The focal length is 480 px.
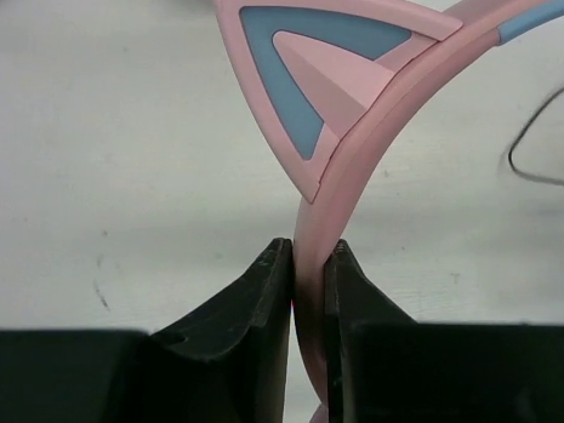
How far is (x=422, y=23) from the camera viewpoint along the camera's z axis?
0.102 meters

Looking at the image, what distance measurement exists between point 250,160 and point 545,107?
0.277 meters

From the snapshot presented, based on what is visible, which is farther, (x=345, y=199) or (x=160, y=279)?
(x=160, y=279)

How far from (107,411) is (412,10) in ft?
0.320

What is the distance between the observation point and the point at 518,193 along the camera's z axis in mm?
413

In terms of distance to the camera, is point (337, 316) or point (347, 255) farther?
point (347, 255)

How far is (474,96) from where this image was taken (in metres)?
0.413

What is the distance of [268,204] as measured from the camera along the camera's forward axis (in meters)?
0.401

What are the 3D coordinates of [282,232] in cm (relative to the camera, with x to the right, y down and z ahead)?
(0.1, 1.7, 40.1)

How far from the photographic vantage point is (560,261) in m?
0.413

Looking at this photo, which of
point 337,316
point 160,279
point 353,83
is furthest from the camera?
point 160,279

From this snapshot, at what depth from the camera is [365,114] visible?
0.112 m

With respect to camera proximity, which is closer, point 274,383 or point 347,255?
point 274,383

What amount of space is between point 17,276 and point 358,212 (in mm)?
276

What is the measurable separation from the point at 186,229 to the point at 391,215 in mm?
173

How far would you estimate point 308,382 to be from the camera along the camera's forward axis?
0.400 meters

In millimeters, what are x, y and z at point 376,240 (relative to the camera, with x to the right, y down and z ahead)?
(82, 25, 405)

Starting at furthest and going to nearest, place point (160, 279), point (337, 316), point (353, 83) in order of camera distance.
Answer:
1. point (160, 279)
2. point (353, 83)
3. point (337, 316)

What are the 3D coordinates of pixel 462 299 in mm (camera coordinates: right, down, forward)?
(160, 78, 407)

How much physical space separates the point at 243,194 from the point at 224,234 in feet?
0.119

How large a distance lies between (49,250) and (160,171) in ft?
0.347

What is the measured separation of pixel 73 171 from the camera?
39.4 cm

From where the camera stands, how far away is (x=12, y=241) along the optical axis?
39.0cm
